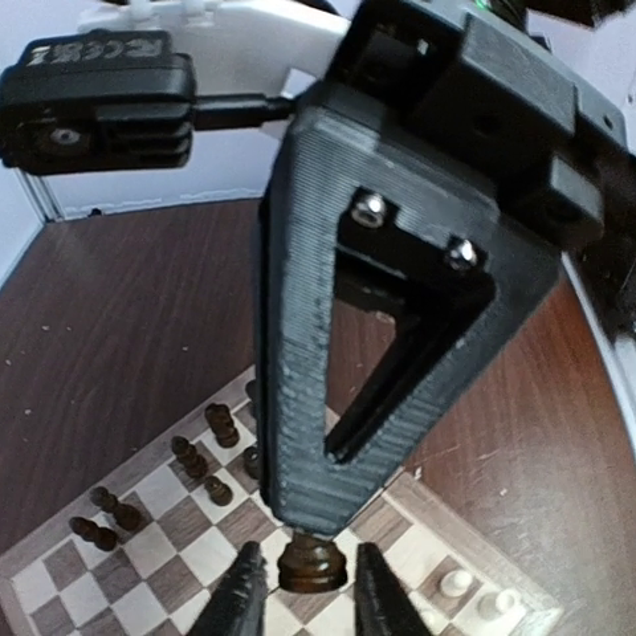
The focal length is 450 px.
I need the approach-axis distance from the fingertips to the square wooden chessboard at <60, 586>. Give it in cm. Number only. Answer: 8.3
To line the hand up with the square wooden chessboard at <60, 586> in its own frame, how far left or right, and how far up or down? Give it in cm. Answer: left by 17.1 and down by 17.3
